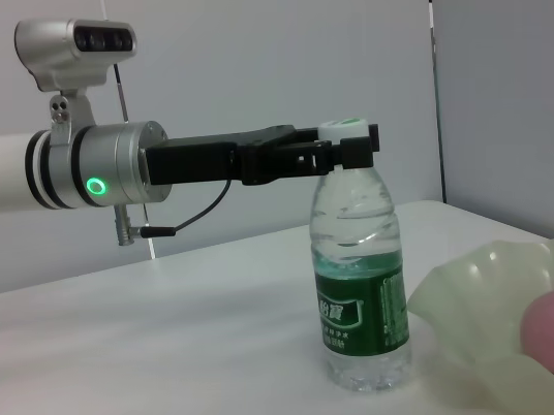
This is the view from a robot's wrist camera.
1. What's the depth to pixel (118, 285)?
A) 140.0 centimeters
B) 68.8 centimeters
B
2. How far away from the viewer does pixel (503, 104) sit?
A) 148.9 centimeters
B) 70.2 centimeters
B
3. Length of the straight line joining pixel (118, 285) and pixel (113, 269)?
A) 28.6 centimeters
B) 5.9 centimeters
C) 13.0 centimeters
B
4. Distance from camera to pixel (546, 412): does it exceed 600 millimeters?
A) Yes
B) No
B
